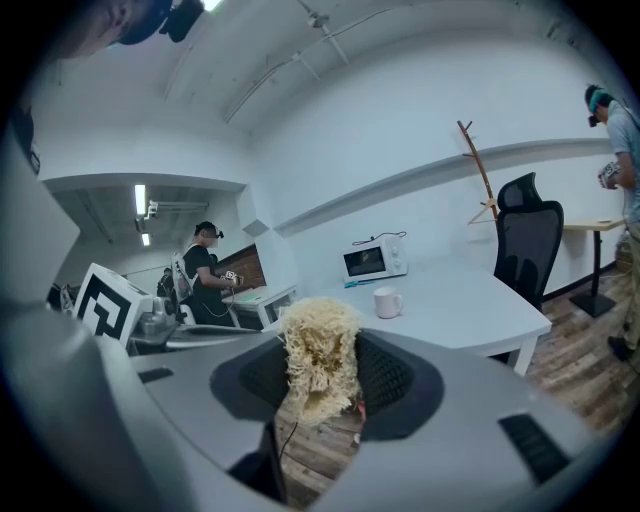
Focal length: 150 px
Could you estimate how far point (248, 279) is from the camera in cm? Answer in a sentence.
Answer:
The depth is 250.6 centimetres.
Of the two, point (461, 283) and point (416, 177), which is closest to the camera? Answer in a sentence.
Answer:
The nearer one is point (461, 283).
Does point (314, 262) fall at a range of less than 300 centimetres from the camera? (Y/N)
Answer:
Y
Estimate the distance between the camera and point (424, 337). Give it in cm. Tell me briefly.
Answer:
About 32.1 centimetres from the camera.
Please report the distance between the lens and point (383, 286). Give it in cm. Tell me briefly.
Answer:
Close to 80.1 centimetres.
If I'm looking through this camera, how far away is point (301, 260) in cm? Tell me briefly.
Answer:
Somewhere near 186.6 centimetres.
